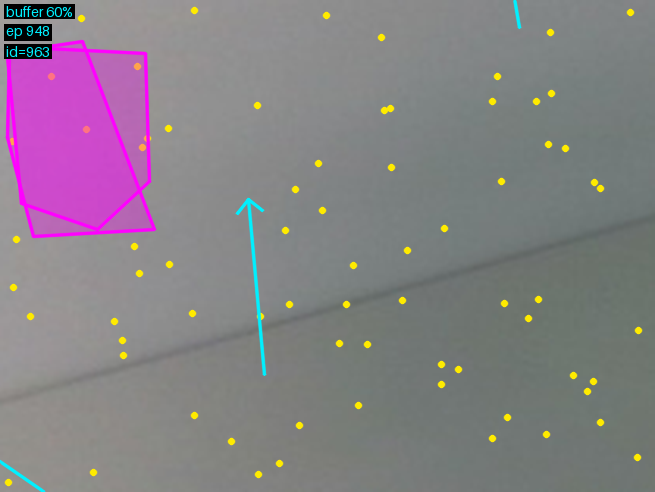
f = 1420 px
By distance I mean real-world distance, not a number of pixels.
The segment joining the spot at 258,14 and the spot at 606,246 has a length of 8.8 in.
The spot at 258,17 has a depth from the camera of 21.6 in.
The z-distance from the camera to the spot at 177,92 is 22.1 in.
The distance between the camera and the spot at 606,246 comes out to 26.9 in.
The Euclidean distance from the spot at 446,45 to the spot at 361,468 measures 7.1 in.
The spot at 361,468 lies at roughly 24.0 in from the camera.
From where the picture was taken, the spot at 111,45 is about 21.3 in away.
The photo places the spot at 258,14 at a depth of 21.5 in.
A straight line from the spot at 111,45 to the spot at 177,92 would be 1.3 in long.
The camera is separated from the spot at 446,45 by 22.7 in.
